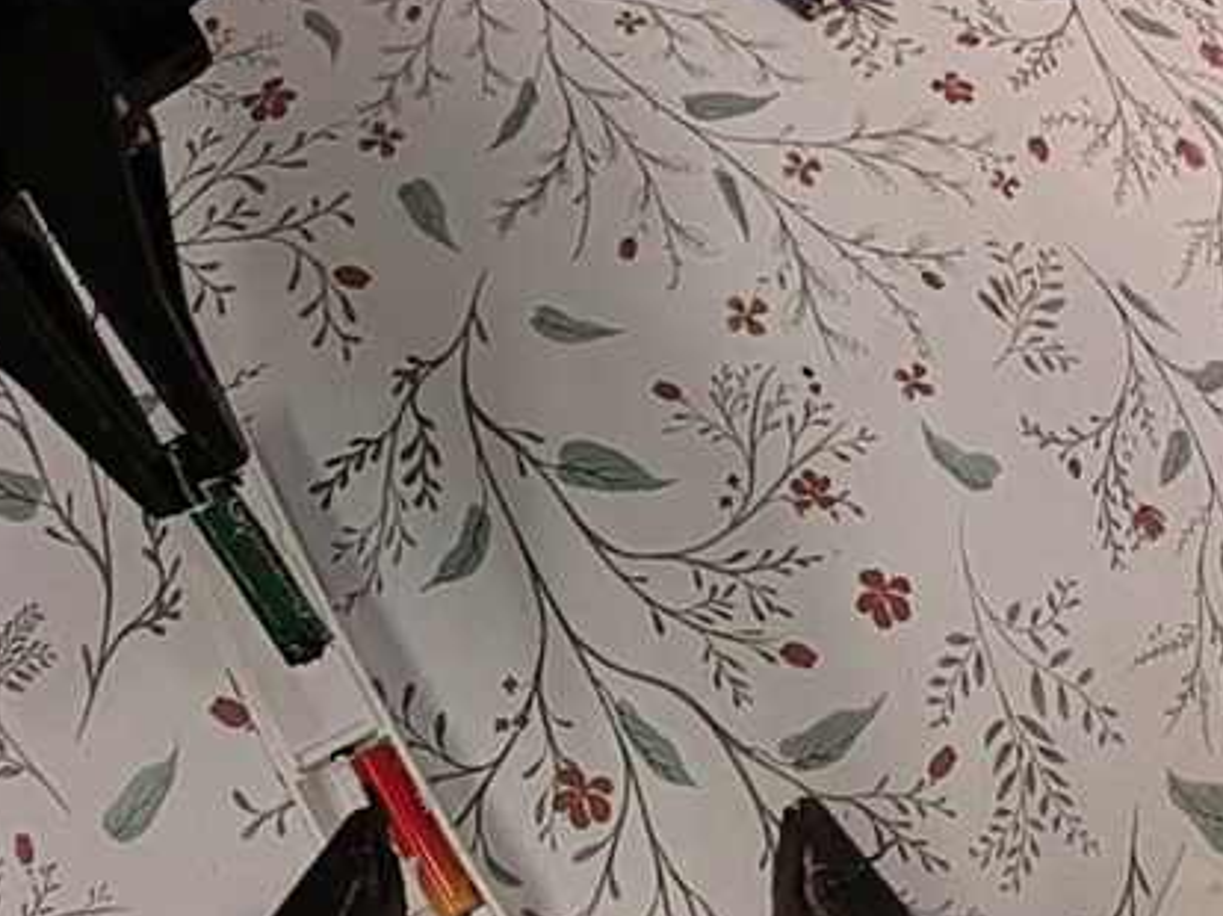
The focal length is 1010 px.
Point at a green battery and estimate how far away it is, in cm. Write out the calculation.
Pixel: (243, 545)
Edge pixels: (204, 489), (315, 657)
Apparent size = sqrt((315 - 204)**2 + (657 - 489)**2) = 201 px
Actual size ~ 3.4 cm
Depth = focal length * actual size / apparent size = 1010 * 3.4 / 201 = 17.1 cm
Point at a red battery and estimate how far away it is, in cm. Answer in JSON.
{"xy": [420, 837], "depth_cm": 20.4}
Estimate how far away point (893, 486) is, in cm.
27.4
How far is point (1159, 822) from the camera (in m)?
0.22
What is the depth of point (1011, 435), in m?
0.28
